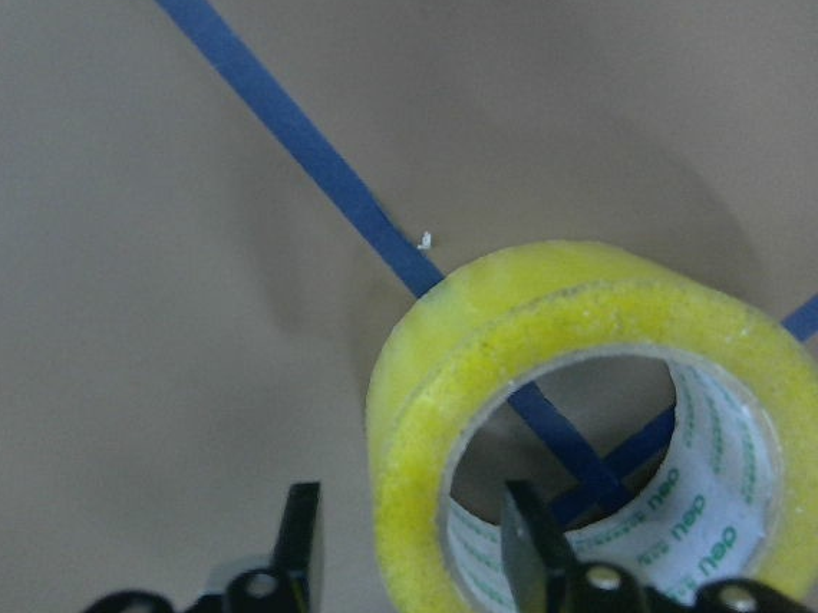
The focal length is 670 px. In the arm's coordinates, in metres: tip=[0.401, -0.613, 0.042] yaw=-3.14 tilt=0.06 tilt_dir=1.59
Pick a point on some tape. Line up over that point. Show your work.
Tape: at (726, 506)
Spot straight below the gripper: (410, 520)
Error right in the image ≈ 0.084 m
Error up in the image ≈ -0.006 m, ignoring height (the point only appears above the landing spot because of the viewpoint)
Image right, in the arm's axes = (cos(yaw), sin(yaw)) = (cos(-3.14), sin(-3.14)) = (-1.000, -0.002)
Image up, in the arm's axes = (-sin(yaw), cos(yaw)) = (0.002, -1.000)
Move = error right × image right + error up × image up = 0.084 × (-1.000, -0.002) + (-0.006) × (0.002, -1.000) = (-0.084, 0.006) m
Target = tip + move = (0.401, -0.613) + (-0.084, 0.006) = (0.317, -0.607) m
Length of the move = √((-0.084)² + 0.006²) = 0.084 m
Already lined up (within 0.02 m)? 0.084 ≥ 0.02, so no
